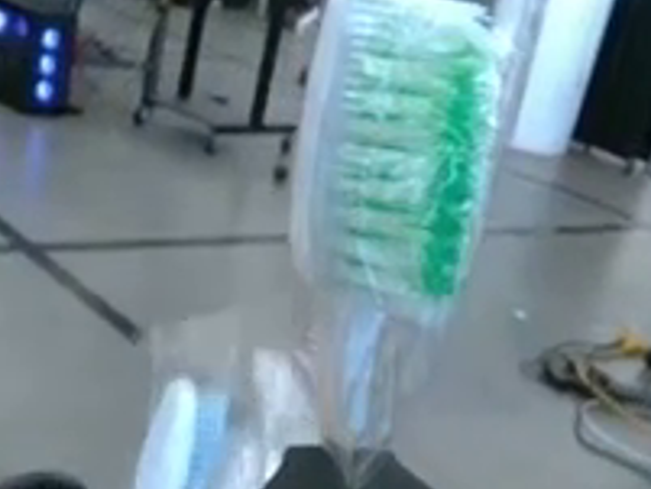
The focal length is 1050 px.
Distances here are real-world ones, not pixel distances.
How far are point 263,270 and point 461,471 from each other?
4.147 ft

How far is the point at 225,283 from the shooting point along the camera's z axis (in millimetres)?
3373

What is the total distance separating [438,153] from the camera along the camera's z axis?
0.343ft

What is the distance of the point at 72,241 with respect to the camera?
11.134 ft

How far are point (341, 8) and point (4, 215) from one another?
354.1 cm

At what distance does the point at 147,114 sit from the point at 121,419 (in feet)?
9.731

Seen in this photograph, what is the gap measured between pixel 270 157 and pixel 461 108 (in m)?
5.020

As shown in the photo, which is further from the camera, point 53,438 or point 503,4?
point 53,438

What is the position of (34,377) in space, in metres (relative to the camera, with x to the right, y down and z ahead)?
(-0.698, 0.317, 2.449)

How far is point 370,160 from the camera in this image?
105 mm

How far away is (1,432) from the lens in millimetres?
2173

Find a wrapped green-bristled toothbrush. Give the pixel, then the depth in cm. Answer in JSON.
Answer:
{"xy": [396, 147], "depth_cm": 10.5}

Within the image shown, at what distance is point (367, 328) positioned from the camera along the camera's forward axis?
0.105 meters

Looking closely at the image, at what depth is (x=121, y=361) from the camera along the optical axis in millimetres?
2640

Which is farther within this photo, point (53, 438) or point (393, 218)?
point (53, 438)

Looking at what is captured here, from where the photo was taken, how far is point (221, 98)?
5342 mm

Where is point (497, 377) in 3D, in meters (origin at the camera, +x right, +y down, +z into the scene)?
(0.503, 0.399, 3.166)

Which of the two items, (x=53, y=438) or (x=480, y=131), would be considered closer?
(x=480, y=131)
